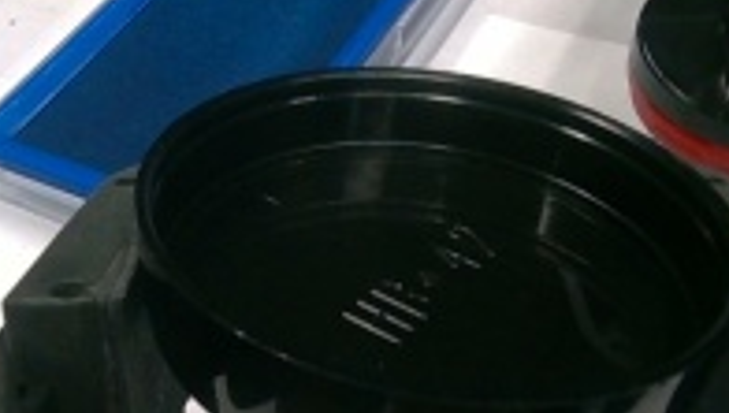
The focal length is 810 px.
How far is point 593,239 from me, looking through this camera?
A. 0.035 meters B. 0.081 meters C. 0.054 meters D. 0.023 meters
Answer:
B. 0.081 meters
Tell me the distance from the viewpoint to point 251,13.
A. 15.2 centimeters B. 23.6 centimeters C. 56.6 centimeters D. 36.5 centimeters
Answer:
B. 23.6 centimeters
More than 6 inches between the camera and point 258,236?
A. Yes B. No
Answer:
B. No
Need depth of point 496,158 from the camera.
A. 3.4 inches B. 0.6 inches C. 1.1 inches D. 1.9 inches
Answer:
A. 3.4 inches
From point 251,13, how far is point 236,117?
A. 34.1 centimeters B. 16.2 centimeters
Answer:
B. 16.2 centimeters
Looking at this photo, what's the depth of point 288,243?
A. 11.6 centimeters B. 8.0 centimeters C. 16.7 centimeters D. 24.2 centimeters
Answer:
B. 8.0 centimeters
